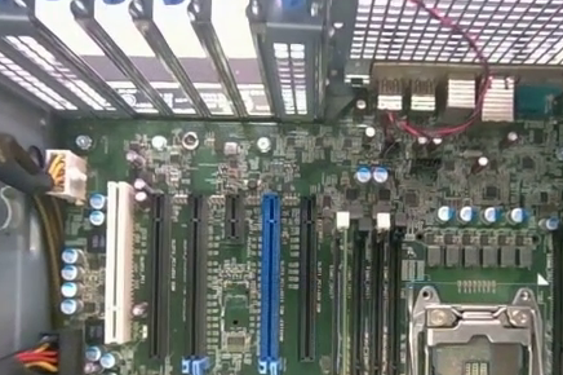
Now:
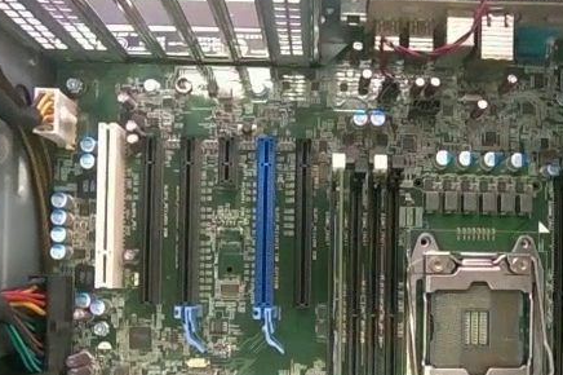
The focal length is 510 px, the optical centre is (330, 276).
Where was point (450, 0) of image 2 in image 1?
[451, 65]
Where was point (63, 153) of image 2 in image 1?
[74, 208]
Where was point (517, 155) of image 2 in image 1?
[517, 210]
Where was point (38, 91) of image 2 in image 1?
[49, 153]
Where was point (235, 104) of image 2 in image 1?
[241, 160]
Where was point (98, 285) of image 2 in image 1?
[108, 340]
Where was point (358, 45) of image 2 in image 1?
[361, 104]
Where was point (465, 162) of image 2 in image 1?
[466, 217]
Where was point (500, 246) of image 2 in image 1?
[500, 298]
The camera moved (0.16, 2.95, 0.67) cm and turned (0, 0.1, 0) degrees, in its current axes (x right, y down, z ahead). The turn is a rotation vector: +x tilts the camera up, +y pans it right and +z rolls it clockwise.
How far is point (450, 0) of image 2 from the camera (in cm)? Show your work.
Same point in image 1: (451, 65)
Lens distortion: small
Without the rotation = (451, 65) rotated by (0, -0.1, 0) degrees = (450, 65)
Disparity in y = 65 - 0 = 65 px
Pixels from centre = 65 - 276 = -211 px
Depth = (focal length · move down - pixels from centre · move ahead) / disparity = (510 · 2.95 - (-211) · 0.67) / 65 = (1504.5 - (-141.37)) / 65 = 1645.87 / 65 = 25.3 cm
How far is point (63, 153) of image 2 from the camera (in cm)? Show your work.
Same point in image 1: (74, 208)
Lens distortion: small
Without the rotation = (74, 208) rotated by (0, -0.1, 0) degrees = (73, 208)
Disparity in y = 208 - 153 = 55 px
Pixels from centre = 208 - 276 = -68 px
Depth = (focal length · move down - pixels from centre · move ahead) / disparity = (510 · 2.95 - (-68) · 0.67) / 55 = (1504.5 - (-45.56)) / 55 = 1550.06 / 55 = 28.2 cm
